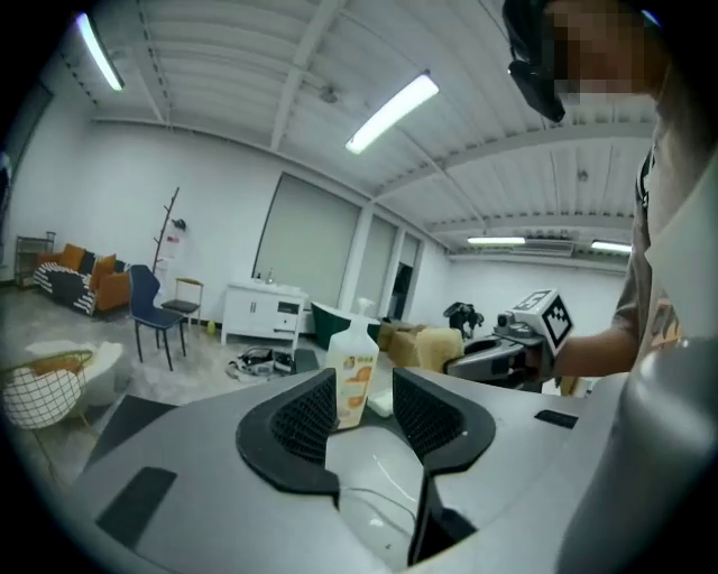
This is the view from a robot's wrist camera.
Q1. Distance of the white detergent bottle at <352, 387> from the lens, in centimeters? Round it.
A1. 33 cm

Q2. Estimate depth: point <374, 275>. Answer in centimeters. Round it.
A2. 371 cm

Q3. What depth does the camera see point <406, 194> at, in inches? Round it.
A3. 116 in

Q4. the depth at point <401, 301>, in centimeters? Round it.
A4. 425 cm

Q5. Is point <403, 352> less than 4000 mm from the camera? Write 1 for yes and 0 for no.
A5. 1

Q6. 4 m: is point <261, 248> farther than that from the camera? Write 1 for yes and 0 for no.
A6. 0

